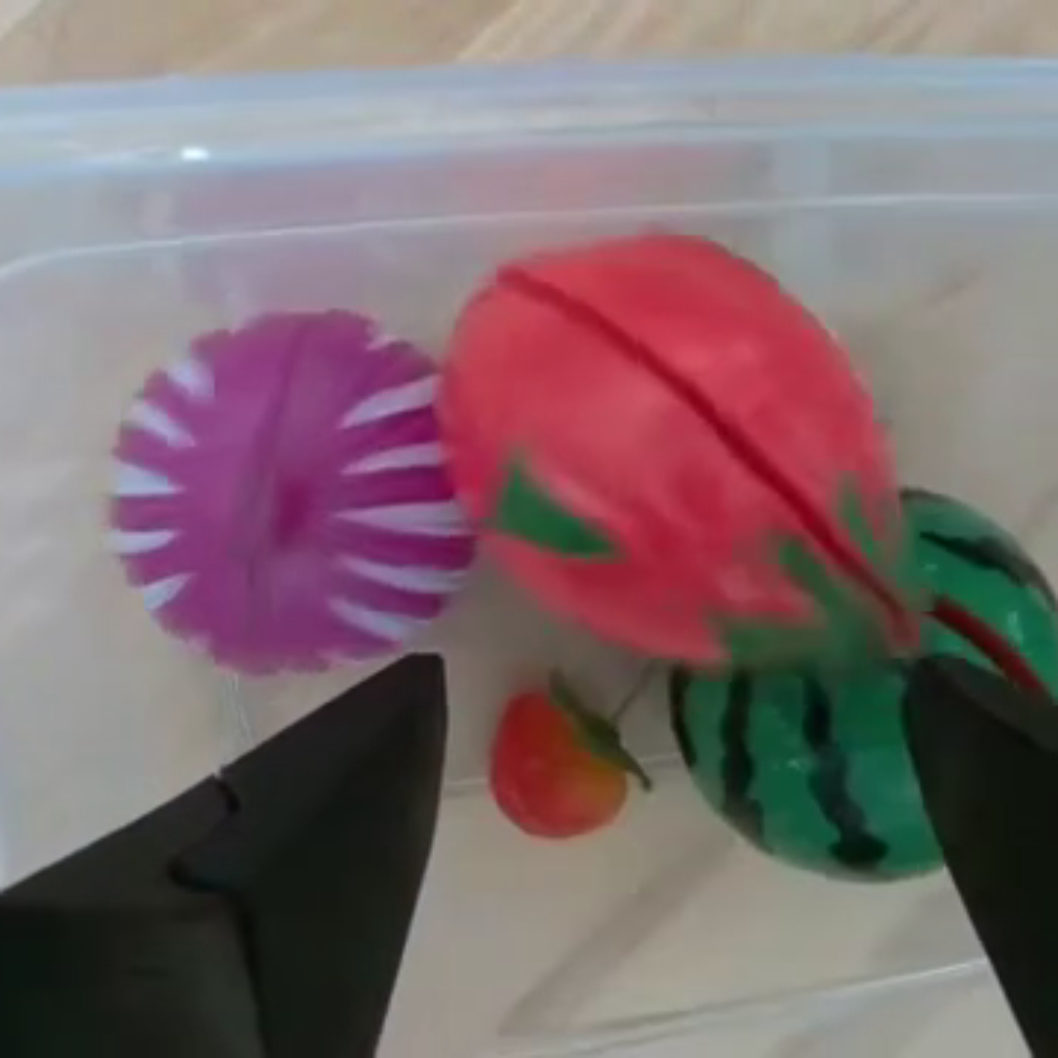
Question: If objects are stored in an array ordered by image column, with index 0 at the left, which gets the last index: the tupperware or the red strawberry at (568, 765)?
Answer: the tupperware

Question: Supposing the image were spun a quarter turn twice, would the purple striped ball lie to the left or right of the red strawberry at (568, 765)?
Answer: right

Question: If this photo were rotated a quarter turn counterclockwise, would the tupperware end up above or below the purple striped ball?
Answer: above

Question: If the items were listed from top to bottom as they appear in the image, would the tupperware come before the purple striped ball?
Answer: yes

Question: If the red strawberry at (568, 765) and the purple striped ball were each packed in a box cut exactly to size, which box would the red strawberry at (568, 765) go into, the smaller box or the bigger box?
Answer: the smaller box

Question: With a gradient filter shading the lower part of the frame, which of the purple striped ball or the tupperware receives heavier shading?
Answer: the purple striped ball

